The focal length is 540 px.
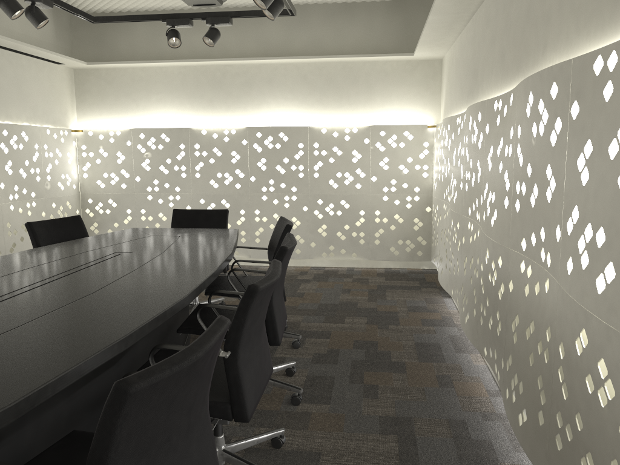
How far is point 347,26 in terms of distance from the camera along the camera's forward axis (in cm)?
513

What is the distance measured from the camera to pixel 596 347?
1291 mm

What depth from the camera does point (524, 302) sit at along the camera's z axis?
2.01 m

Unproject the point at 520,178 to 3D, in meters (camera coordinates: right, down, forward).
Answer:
(0.80, -0.20, 2.05)

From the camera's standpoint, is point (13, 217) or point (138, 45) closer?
point (13, 217)

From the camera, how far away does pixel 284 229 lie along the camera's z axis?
301 cm

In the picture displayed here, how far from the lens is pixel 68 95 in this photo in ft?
17.8

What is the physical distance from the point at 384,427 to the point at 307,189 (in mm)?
3253

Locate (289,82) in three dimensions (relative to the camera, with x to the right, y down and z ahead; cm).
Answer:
(-21, -148, 527)

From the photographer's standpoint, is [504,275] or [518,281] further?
[504,275]

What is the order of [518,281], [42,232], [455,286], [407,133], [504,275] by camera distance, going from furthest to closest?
[407,133] → [455,286] → [42,232] → [504,275] → [518,281]

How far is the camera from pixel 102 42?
214 inches

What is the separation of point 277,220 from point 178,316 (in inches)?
102

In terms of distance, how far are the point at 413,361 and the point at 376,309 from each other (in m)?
1.02

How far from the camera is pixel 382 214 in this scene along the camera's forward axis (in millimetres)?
5211

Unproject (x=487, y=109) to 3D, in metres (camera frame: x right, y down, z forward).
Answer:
(0.88, -0.62, 2.68)

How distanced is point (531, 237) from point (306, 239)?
11.4ft

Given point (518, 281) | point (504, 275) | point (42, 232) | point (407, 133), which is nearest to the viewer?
point (518, 281)

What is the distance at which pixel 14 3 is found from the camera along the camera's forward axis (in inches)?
113

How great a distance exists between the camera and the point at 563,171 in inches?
62.0

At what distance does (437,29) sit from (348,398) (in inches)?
106

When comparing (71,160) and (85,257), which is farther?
(71,160)

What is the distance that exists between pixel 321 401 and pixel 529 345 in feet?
3.34
